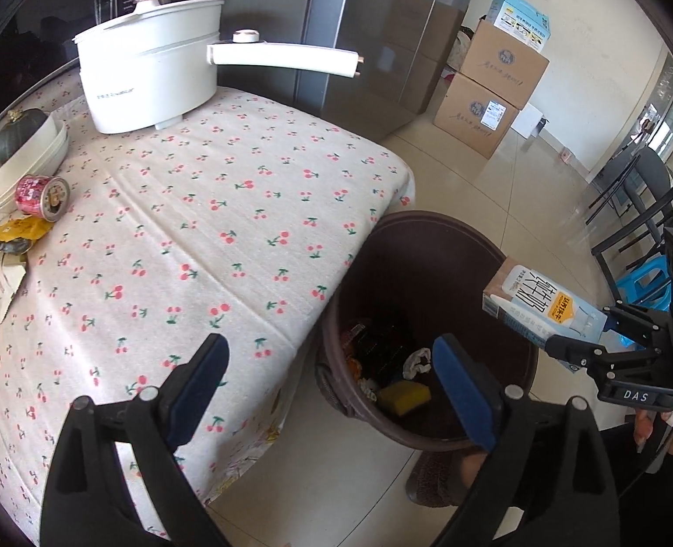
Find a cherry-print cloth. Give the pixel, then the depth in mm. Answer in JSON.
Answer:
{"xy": [188, 217], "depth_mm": 205}

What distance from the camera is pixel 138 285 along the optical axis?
162mm

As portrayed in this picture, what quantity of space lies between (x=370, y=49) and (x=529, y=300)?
52.0 cm

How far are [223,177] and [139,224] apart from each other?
95mm

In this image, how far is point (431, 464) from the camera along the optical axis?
1.220 ft

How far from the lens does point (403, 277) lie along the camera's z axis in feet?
1.29

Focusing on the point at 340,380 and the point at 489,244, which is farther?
the point at 489,244

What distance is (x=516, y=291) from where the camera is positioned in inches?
7.52

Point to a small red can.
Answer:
[41,196]

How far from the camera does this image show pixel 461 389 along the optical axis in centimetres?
8.1

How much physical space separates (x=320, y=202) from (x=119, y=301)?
7.55 inches

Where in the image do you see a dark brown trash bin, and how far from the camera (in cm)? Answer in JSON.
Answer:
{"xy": [434, 233], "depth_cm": 31.8}

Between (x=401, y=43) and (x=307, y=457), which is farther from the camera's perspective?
(x=401, y=43)

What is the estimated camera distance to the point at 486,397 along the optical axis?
2.66 inches

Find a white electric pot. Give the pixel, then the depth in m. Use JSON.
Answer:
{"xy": [149, 72], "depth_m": 0.192}

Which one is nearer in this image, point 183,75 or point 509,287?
point 509,287

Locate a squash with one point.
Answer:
[22, 142]

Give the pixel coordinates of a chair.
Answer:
(639, 199)

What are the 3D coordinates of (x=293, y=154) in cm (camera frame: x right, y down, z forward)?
(-4.7, -13.2, 27.5)

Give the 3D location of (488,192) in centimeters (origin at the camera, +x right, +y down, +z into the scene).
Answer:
(58.1, -30.2, 87.9)

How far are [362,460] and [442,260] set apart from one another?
0.37 m

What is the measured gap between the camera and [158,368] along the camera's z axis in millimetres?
138

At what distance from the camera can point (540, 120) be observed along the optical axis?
1.41 meters
